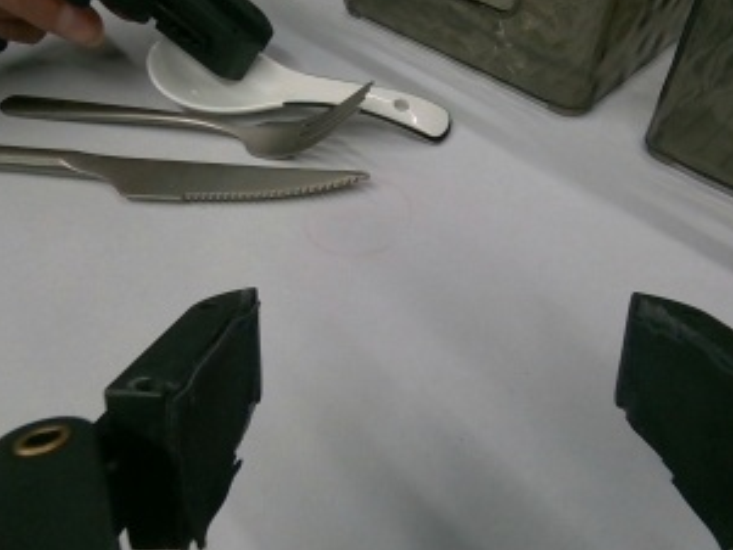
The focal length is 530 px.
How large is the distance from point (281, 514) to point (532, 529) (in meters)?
0.061

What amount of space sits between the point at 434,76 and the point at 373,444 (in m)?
0.171

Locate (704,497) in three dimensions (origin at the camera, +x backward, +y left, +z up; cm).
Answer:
(-7.3, -4.8, -3.2)

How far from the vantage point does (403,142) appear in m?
0.214

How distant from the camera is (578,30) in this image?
0.187 metres

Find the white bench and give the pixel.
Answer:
[456, 293]

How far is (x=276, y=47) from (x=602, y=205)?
18.2cm

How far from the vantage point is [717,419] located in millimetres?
71

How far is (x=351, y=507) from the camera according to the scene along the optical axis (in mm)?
130

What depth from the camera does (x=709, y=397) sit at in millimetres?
72

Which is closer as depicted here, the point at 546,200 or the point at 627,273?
the point at 627,273

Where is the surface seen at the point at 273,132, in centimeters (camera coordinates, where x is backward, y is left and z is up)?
(-21.7, 3.7, 5.8)

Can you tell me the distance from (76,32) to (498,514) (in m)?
0.250

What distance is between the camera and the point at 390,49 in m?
0.257

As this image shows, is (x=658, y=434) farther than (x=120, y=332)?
No

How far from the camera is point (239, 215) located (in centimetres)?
20.0

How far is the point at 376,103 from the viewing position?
0.222 metres

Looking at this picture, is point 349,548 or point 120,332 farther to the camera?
point 120,332
